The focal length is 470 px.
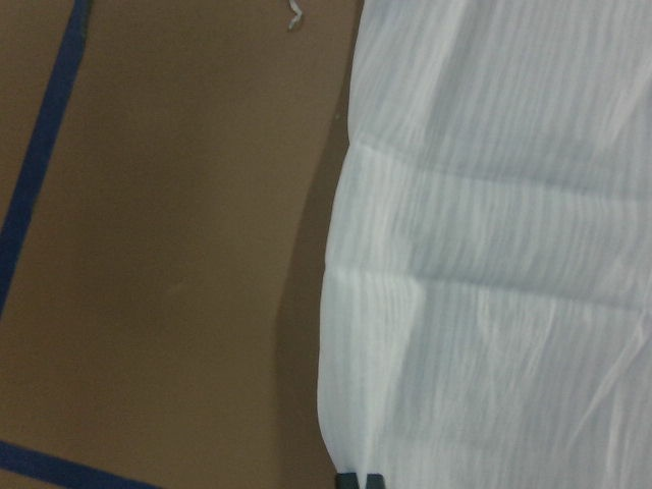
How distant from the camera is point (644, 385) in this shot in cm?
17.1

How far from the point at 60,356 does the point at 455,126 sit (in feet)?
0.565

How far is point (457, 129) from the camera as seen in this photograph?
17.8 centimetres

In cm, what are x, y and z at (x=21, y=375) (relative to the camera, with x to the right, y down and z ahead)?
(-11.5, 4.8, 17.8)

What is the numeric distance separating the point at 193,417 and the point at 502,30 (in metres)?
0.187

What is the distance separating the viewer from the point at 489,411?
17.1 cm

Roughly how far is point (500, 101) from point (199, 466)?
17.6 cm

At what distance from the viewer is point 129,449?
0.175 metres

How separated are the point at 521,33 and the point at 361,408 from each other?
151 millimetres

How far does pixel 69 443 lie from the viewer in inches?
6.93

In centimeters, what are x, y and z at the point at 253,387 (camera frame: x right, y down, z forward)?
(-2.7, 5.2, 17.6)

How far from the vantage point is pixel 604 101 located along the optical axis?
0.178m

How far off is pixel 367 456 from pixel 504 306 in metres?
0.072

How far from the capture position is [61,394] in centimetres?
17.7

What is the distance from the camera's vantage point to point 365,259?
17.0 centimetres

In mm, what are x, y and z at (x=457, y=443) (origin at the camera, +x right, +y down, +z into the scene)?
(47, 71, 170)

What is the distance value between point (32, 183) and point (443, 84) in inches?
6.41

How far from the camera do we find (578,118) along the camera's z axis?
178 mm
